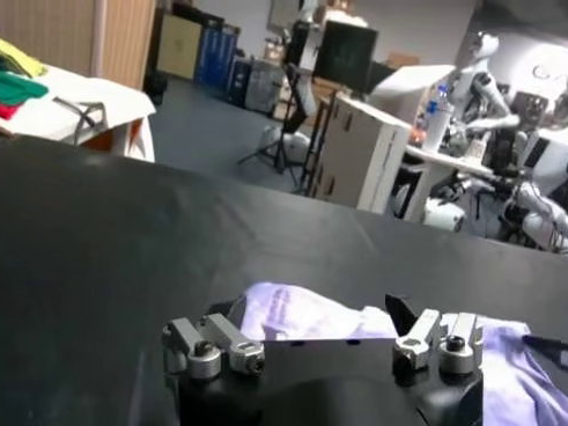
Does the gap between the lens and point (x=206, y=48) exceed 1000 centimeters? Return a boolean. false
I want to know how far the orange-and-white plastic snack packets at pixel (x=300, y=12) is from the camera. This photo doesn't show any orange-and-white plastic snack packets.
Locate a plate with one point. I can't find the plate in this picture.
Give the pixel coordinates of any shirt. (x=314, y=328)
